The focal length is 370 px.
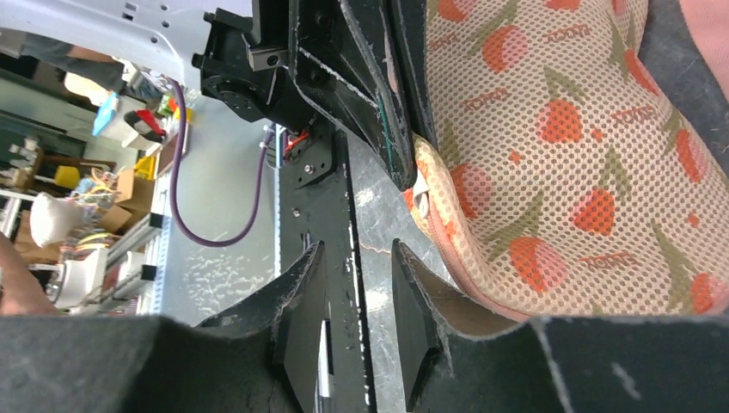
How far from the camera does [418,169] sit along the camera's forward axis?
6.04 inches

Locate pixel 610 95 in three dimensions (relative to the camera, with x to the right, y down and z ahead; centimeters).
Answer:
(11.2, -5.1, 16.7)

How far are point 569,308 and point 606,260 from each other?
32mm

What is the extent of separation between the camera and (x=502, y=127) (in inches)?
6.65

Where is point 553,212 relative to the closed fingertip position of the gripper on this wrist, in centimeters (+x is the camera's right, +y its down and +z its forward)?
(8.2, -1.5, 0.6)

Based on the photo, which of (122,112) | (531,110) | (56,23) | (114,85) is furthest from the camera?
(122,112)

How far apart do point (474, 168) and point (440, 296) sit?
0.298ft

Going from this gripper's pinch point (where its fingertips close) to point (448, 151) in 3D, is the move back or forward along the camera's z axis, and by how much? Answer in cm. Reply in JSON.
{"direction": "forward", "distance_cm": 2.3}

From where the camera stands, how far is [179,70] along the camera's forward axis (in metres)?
0.355

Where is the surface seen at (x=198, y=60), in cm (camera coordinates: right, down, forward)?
(-15.2, -13.6, 34.2)

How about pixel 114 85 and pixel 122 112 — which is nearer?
pixel 114 85

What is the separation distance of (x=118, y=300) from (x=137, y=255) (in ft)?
0.364

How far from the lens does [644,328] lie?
3.4cm

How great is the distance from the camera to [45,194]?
2555 mm

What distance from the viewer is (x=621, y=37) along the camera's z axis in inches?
7.32

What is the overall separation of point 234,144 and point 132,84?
89.6 cm

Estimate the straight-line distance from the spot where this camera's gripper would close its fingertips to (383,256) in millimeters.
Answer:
194

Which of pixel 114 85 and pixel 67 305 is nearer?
pixel 67 305

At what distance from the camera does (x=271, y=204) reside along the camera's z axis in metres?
0.488

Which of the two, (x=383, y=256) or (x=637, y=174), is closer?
(x=637, y=174)

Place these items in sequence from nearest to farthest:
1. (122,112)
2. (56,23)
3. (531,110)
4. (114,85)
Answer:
(531,110) → (56,23) → (114,85) → (122,112)

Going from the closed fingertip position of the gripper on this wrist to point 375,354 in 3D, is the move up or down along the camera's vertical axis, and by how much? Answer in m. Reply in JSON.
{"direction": "down", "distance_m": 0.109}

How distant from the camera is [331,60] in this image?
0.556 feet

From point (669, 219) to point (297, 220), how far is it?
1.143 feet

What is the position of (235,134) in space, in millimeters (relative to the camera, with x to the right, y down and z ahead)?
(-213, -122, 620)

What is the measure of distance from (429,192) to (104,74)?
1.603 m

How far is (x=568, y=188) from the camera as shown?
15.8 centimetres
